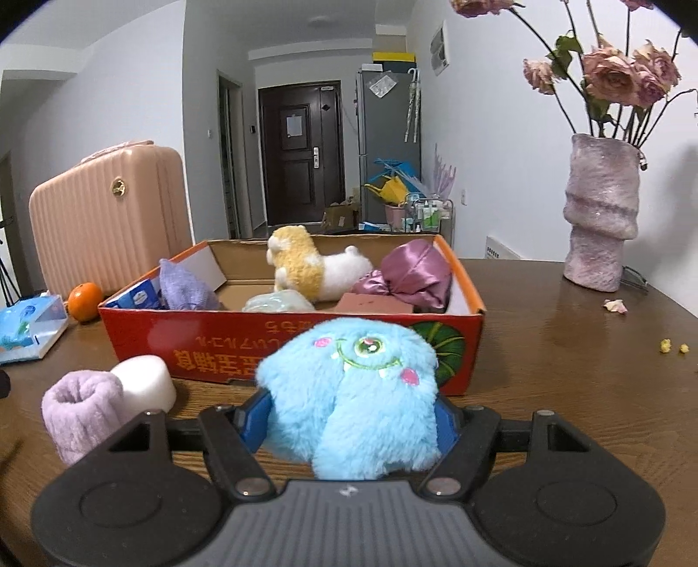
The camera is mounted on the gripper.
Q: For this image, determine the depth of pixel (443,290). Use metres. Format: JSON
A: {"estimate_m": 0.28}
Q: For this image, determine the depth of pixel (280,59). Use metres. Format: JSON
A: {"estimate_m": 3.41}
Q: For this image, determine the depth of pixel (458,114). Use metres. Format: JSON
A: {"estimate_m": 1.52}
